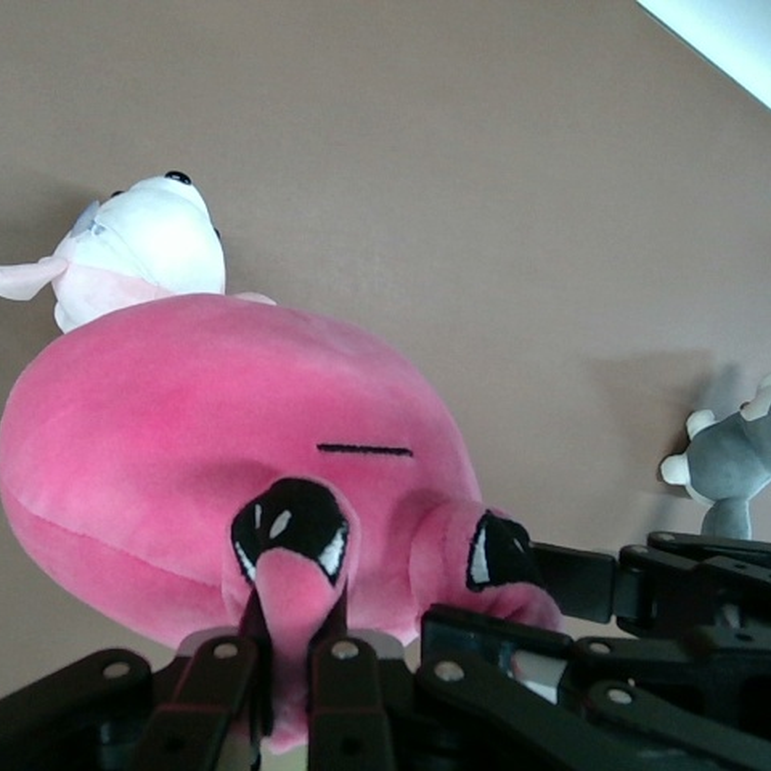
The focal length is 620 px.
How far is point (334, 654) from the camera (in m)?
0.117
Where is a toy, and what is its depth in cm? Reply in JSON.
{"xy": [208, 448], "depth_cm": 16.7}
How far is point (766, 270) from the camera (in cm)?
81.5
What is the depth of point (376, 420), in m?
0.177
